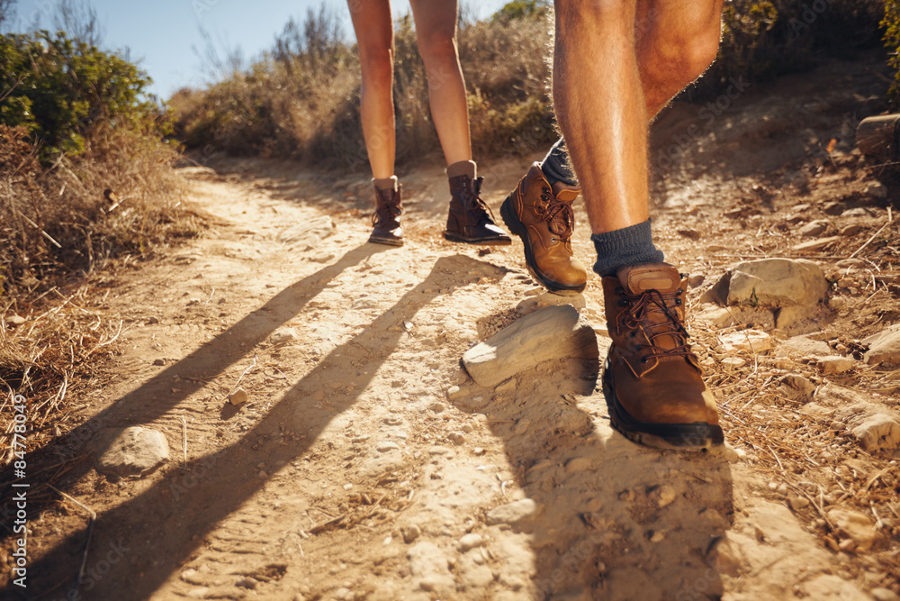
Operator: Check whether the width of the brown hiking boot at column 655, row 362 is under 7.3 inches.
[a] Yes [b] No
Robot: a
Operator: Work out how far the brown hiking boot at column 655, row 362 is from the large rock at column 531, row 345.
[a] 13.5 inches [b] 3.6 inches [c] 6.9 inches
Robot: c
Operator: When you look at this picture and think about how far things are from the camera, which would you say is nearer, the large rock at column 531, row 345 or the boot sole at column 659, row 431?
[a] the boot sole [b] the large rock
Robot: a
